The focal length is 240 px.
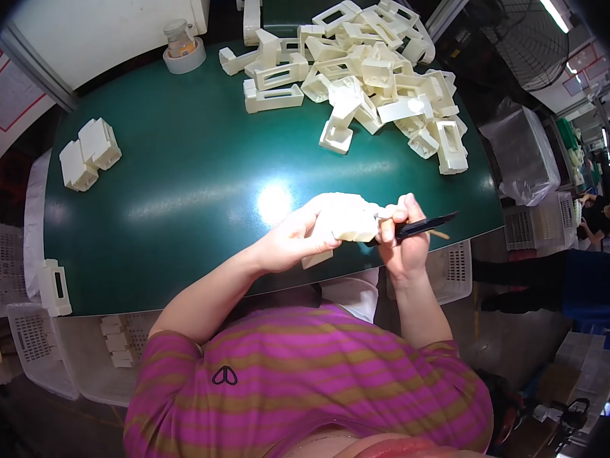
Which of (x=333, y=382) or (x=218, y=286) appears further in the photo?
(x=218, y=286)

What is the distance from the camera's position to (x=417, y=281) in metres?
0.300

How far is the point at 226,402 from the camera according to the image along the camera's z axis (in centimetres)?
16.2

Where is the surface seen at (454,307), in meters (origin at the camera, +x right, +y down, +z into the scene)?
(1.046, 0.537, 1.322)

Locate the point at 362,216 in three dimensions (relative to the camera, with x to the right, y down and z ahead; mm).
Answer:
(64, -14, 259)

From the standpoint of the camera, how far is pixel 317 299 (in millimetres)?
436

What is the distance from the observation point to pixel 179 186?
36.7 cm

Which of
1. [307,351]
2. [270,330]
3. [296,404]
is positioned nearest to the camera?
[296,404]

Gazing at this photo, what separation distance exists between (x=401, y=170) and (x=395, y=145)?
0.192 ft

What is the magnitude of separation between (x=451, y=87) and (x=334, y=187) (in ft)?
1.613

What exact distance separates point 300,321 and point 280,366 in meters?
0.085

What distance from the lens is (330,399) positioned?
182 millimetres

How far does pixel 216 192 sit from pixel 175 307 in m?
0.199

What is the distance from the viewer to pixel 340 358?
234mm

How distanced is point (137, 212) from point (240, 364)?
32.3cm

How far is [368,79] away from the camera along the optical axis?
36.3 cm

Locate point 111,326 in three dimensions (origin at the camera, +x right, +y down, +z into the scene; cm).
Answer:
(-73.7, 36.9, 60.7)

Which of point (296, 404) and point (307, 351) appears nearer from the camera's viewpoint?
point (296, 404)

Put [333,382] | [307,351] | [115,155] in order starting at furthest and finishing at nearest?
[115,155]
[307,351]
[333,382]

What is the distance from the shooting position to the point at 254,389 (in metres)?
0.185

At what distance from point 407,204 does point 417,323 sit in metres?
0.196

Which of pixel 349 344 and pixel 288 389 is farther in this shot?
pixel 349 344

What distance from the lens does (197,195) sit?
36.9 centimetres
